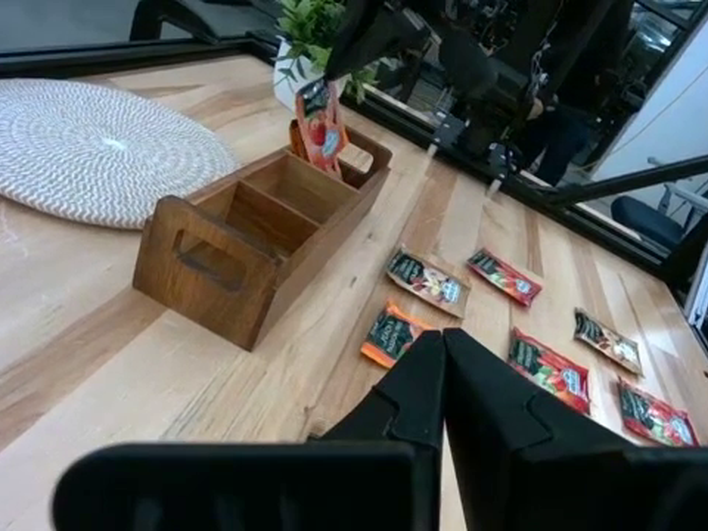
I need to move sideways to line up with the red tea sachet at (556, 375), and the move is 116 millimeters to the right.
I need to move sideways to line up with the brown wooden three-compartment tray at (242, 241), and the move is 91 millimeters to the left.
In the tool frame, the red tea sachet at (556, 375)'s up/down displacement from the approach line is 158 millimeters down.
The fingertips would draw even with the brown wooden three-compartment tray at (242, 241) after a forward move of 135 millimeters.
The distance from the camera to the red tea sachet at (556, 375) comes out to 390 millimeters.
